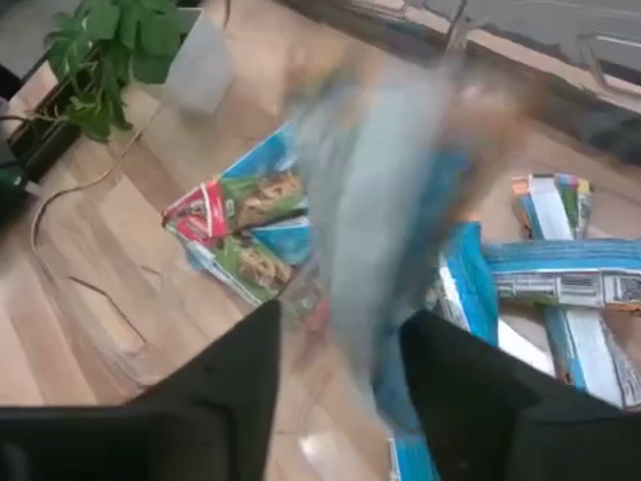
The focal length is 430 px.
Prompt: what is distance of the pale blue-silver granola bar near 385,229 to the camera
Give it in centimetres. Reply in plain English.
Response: 9.9cm or so.

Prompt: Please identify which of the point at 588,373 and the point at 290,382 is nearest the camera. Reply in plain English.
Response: The point at 588,373 is nearer the lens.

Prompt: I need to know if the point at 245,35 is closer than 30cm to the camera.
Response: nope

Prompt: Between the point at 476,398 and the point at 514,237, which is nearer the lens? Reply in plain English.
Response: The point at 476,398 is nearer the lens.

